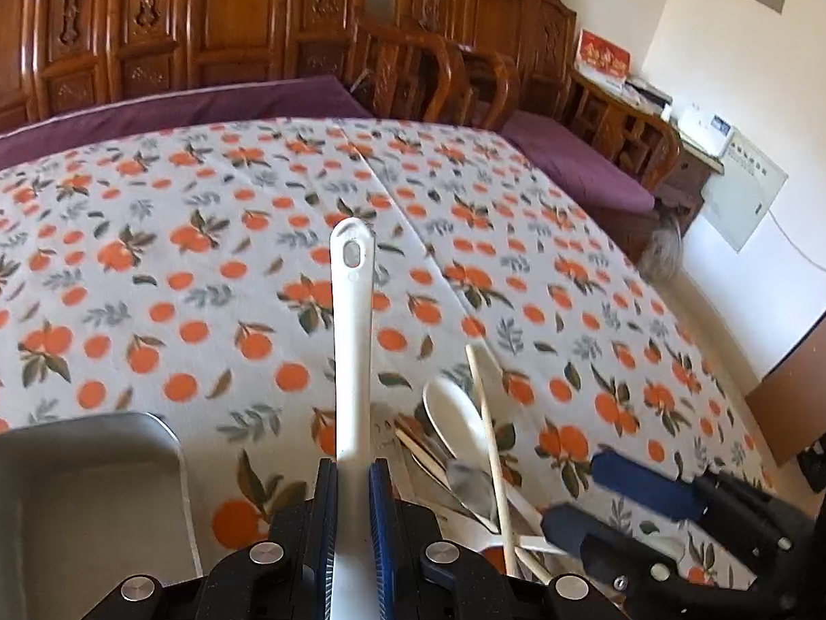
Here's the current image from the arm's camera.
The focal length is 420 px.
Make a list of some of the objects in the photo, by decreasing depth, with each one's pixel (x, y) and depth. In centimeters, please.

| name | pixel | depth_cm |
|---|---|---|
| purple seat cushion | [591, 180] | 81.2 |
| wooden chopstick | [422, 457] | 23.8 |
| metal spoon | [466, 485] | 23.2 |

